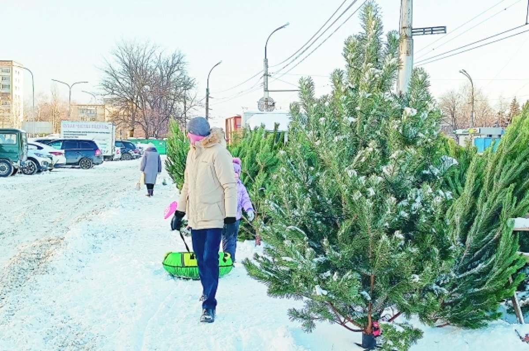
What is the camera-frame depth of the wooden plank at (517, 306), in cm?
420.3
